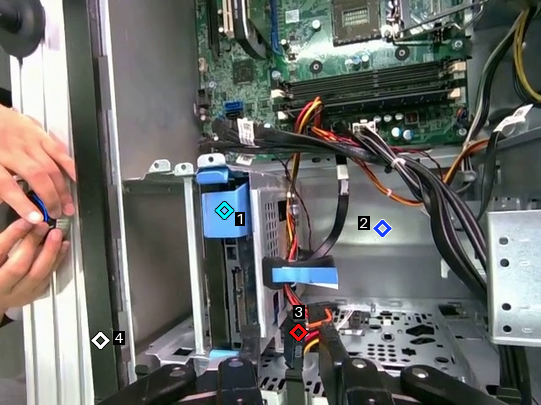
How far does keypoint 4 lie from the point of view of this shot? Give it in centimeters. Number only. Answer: 19.8
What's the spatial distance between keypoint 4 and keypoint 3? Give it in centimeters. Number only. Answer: 12.4
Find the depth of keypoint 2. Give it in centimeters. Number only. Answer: 31.5
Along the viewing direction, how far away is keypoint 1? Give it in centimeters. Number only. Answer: 18.9
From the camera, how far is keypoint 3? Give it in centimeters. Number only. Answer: 15.6
